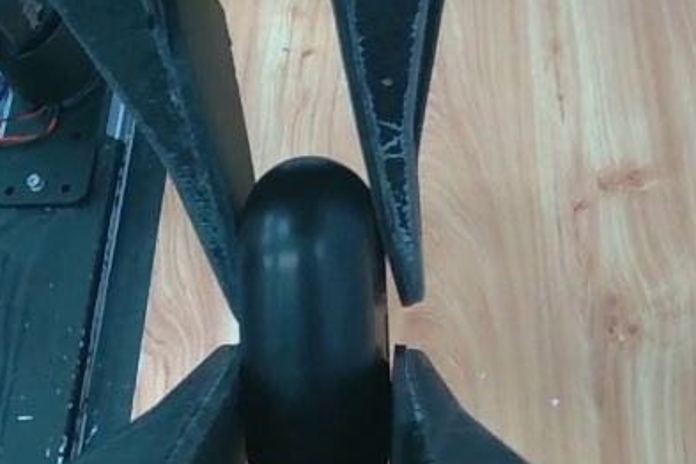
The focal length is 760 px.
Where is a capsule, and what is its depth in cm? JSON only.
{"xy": [312, 321], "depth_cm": 12.4}
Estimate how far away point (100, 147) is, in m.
0.507
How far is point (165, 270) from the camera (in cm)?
46.9
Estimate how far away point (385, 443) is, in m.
0.129
